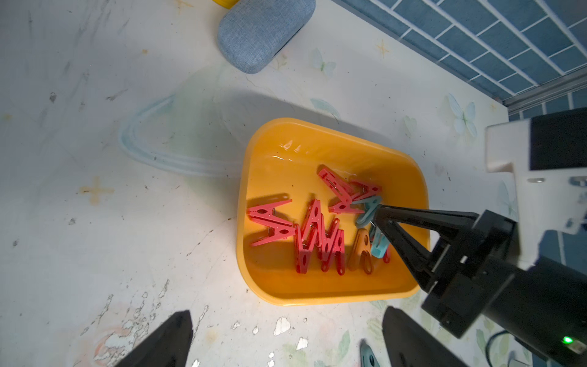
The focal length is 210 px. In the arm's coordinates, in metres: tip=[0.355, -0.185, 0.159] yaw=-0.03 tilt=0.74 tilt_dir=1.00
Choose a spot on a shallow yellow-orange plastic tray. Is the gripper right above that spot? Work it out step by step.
Shallow yellow-orange plastic tray: pixel (292, 146)
Going straight down, the gripper lands at: (245, 275)
Error right in the picture ~ 0.063 m
Error up in the picture ~ 0.126 m
Picture right, in the arm's axes = (cos(yaw), sin(yaw)) = (cos(-0.03), sin(-0.03)) = (1.000, -0.030)
Picture up, in the arm's axes = (-sin(yaw), cos(yaw)) = (0.030, 1.000)
Move = error right * picture right + error up * picture up = 0.063 * (1.000, -0.030) + 0.126 * (0.030, 1.000) = (0.067, 0.124) m
New position = tip + move = (0.355, -0.185) + (0.067, 0.124) = (0.422, -0.061) m
Length of the move = sqrt(0.067**2 + 0.124**2) = 0.141 m
Lined up (within 0.02 m)? 0.141 >= 0.02, so no
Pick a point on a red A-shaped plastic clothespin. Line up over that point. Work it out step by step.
Red A-shaped plastic clothespin: pixel (282, 230)
Going straight down, the gripper lands at: (245, 275)
Error right in the picture ~ 0.058 m
Error up in the picture ~ 0.033 m
Picture right, in the arm's axes = (cos(yaw), sin(yaw)) = (cos(-0.03), sin(-0.03)) = (1.000, -0.030)
Picture up, in the arm's axes = (-sin(yaw), cos(yaw)) = (0.030, 1.000)
Move = error right * picture right + error up * picture up = 0.058 * (1.000, -0.030) + 0.033 * (0.030, 1.000) = (0.059, 0.031) m
New position = tip + move = (0.355, -0.185) + (0.059, 0.031) = (0.414, -0.154) m
Length of the move = sqrt(0.059**2 + 0.031**2) = 0.067 m
Lined up before moving (within 0.02 m)? 0.067 >= 0.02, so no
